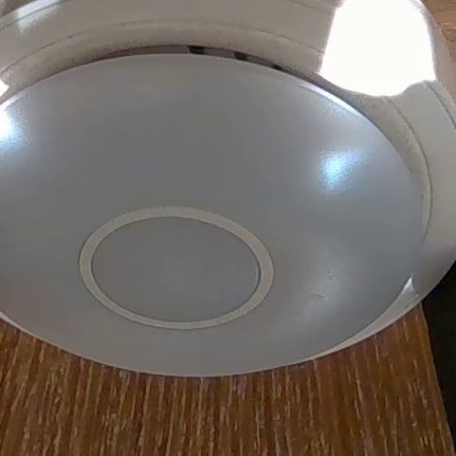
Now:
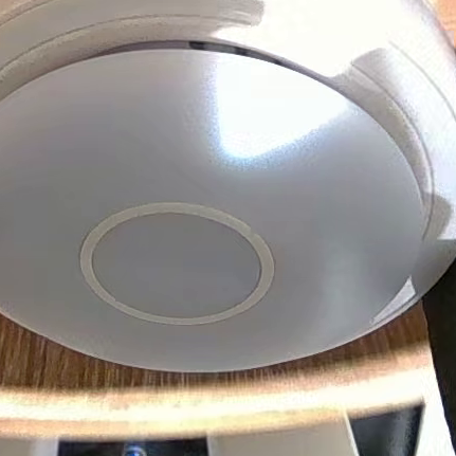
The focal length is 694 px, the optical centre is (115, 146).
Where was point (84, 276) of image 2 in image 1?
moved
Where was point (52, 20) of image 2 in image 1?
moved
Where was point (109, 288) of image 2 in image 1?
moved
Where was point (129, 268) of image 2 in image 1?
moved
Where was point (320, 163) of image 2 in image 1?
moved
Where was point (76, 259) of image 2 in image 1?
moved
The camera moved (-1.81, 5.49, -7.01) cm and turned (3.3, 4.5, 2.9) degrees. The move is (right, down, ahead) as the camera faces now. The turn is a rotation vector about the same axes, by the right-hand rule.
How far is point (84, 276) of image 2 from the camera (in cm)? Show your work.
In image 1: it moved, so can't triangulate
Depth ≈ 11.2 cm
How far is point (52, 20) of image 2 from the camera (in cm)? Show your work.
In image 1: it moved, so can't triangulate
Depth ≈ 9.0 cm
